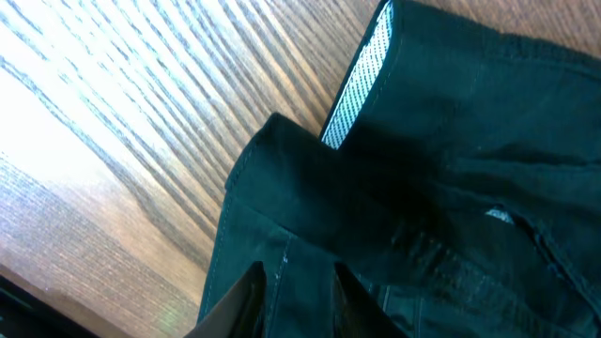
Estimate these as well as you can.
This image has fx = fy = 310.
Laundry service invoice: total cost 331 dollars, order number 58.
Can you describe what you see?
A dark piece of clothing lies loosely folded on a wooden surface, with dark gripper tips at the bottom edge of the view.
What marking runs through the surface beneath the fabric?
Streaky wood grain.
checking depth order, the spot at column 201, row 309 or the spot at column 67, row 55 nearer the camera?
the spot at column 67, row 55
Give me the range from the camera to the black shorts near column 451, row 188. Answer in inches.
5.7 inches
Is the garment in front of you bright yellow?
No, it's very dark, close to black.
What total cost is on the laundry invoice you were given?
331 dollars.
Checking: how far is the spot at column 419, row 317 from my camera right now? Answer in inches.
7.1 inches
